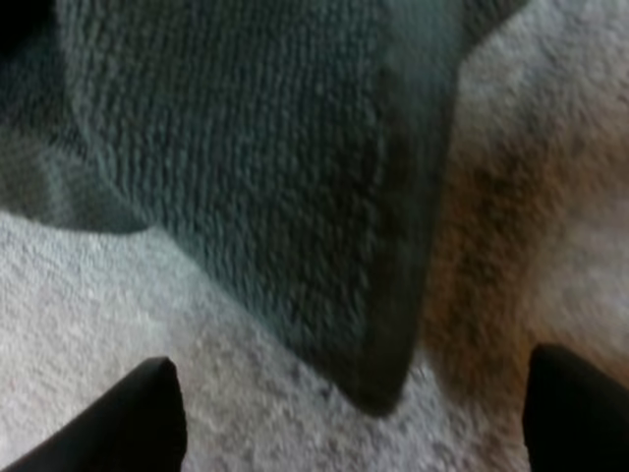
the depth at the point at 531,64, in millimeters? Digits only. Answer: 122
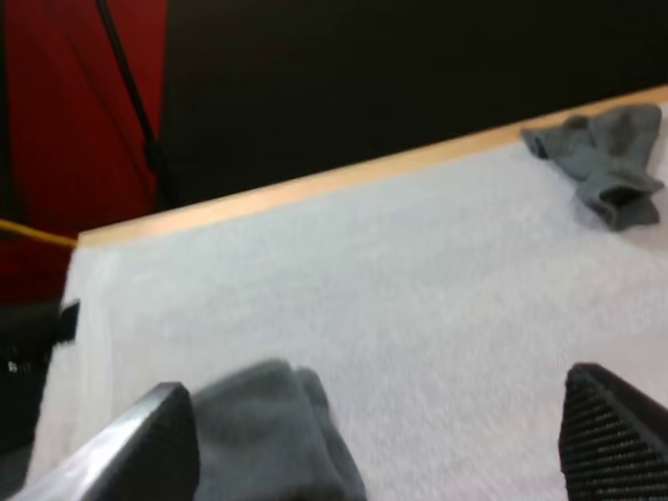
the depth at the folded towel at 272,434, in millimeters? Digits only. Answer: 502
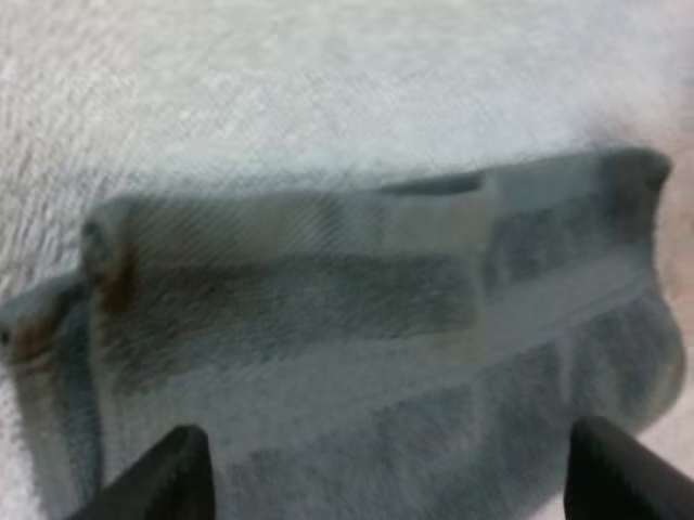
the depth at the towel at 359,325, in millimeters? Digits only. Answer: 137
